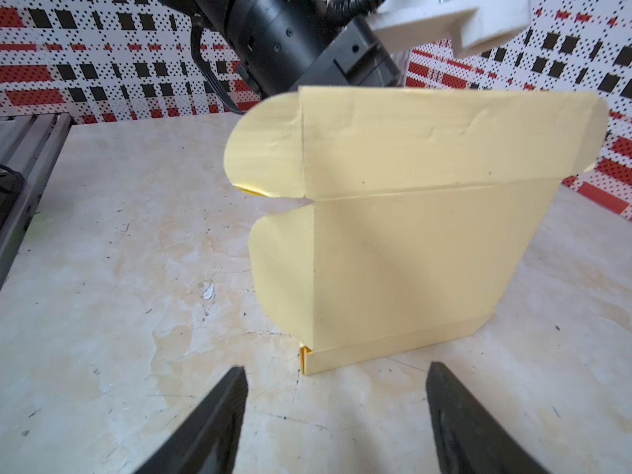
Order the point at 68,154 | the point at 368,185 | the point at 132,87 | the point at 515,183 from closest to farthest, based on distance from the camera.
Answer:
the point at 368,185, the point at 515,183, the point at 68,154, the point at 132,87

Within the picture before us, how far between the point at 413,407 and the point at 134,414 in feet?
0.610

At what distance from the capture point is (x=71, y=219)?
311 mm

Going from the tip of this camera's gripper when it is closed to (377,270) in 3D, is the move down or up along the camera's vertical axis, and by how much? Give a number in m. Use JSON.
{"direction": "up", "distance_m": 0.032}

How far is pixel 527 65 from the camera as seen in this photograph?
459 millimetres

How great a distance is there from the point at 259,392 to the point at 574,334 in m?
0.277

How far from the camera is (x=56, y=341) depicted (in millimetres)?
216

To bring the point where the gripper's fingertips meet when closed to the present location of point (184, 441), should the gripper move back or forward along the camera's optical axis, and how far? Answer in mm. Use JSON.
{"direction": "back", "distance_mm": 30}

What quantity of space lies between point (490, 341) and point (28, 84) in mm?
741

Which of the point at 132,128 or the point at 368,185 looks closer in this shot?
the point at 368,185

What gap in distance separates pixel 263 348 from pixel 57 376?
139mm

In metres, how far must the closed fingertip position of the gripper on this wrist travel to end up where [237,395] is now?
0.031

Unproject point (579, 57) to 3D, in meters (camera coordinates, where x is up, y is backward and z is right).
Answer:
(0.273, -0.393, 0.427)

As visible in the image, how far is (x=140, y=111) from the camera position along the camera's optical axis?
1.791 feet

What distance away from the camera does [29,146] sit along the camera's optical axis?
1.360 feet

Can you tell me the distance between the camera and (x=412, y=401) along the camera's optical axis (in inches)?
7.43

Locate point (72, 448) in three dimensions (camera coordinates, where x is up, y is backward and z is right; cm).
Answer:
(-11.7, -17.1, -14.4)

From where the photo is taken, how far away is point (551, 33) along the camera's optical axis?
41.6cm

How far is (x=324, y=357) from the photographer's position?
186 millimetres

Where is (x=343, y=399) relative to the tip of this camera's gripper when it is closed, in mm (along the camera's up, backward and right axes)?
(-59, -94, 15)

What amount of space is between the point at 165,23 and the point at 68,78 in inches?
7.29

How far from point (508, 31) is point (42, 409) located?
1.120ft

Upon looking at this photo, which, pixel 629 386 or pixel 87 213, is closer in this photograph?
pixel 629 386

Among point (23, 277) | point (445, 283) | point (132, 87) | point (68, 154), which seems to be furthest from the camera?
point (132, 87)

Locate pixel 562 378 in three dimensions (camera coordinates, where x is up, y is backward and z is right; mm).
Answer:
(-105, -201, 197)

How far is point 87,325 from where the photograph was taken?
0.225 metres

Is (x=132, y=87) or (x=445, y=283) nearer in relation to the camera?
(x=445, y=283)
